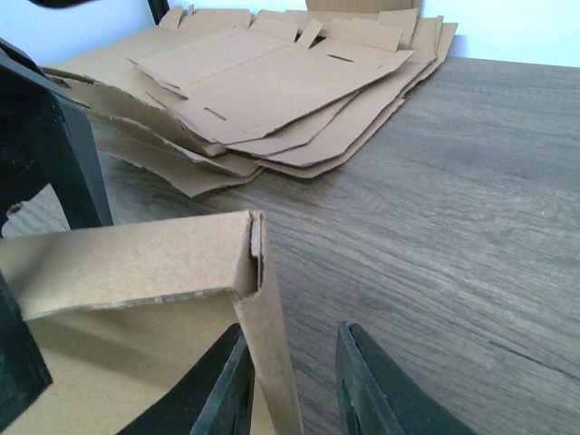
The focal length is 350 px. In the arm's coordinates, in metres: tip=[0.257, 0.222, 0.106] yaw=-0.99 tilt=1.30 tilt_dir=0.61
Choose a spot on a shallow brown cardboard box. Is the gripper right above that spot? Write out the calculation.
Shallow brown cardboard box: at (138, 303)
Where the gripper would land: (294, 345)
Gap right in the picture: about -0.025 m
Gap up in the picture: about -0.011 m (measured parallel to the ground, though from here the point appears above the landing spot)
Picture right, in the arm's axes = (cos(yaw), sin(yaw)) = (cos(-0.99), sin(-0.99)) = (0.549, -0.836)
Picture up, in the arm's axes = (-sin(yaw), cos(yaw)) = (0.836, 0.549)
Move = gap right * picture right + gap up * picture up = -0.025 * (0.549, -0.836) + (-0.011) * (0.836, 0.549) = (-0.023, 0.015) m
New position = tip + move = (0.257, 0.222) + (-0.023, 0.015) = (0.234, 0.237) m
Distance to move = sqrt((-0.023)^2 + 0.015^2) = 0.027 m
Lined up (within 0.02 m)? 0.027 >= 0.02, so no
